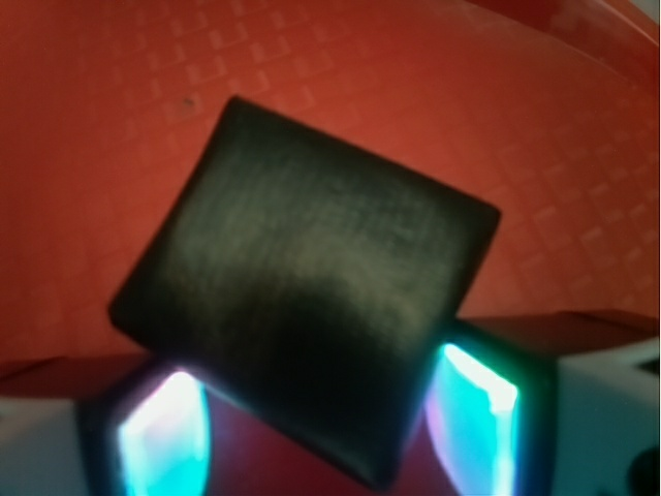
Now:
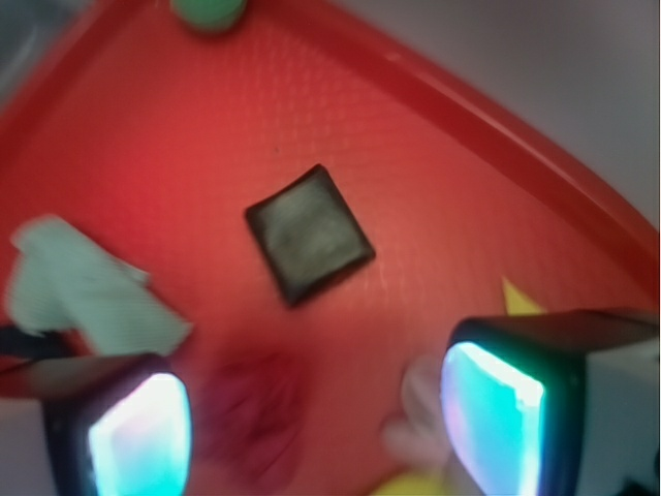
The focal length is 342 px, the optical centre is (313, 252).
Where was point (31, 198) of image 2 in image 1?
out of view
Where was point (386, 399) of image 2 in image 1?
out of view
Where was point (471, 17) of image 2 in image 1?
out of view
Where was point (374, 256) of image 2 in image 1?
moved
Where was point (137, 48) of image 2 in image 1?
out of view
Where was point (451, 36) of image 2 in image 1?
out of view
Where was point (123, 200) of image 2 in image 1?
out of view
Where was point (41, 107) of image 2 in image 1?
out of view
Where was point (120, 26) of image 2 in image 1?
out of view
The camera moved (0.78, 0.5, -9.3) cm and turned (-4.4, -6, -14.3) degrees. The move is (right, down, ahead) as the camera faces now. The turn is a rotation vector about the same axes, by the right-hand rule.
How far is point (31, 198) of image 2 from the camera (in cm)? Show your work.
Same point in image 1: out of view, so can't triangulate
Estimated depth ≈ 17.6 cm
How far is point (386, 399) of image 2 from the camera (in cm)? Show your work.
Same point in image 1: out of view, so can't triangulate
Estimated depth ≈ 14.9 cm
